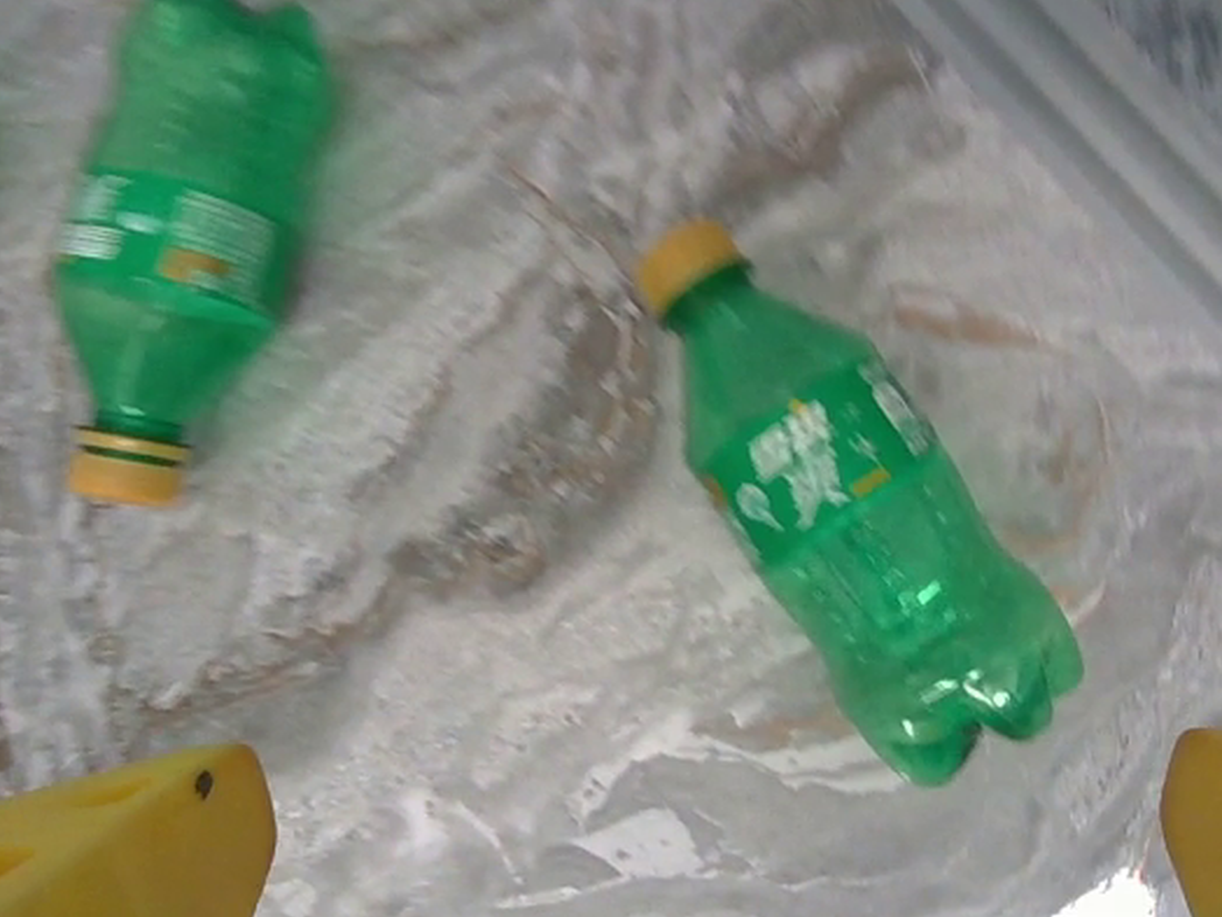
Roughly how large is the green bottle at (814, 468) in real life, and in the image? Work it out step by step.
True size ≈ 15.5 cm
Edges: (656, 245), (1004, 734)
Size in the image = sqrt((1004 - 656)^2 + (734 - 245)^2) = 600 px
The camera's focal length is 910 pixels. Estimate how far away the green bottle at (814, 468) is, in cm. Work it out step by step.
Distance = focal length * true size / size in the image = 910 * 15.5 / 600 = 23.5 cm
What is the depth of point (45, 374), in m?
0.316
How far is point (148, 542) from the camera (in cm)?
30.1
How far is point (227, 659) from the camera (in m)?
0.292
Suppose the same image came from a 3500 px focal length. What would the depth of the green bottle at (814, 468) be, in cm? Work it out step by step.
Distance = focal length * true size / size in the image = 3500 * 15.5 / 600 = 90.4 cm
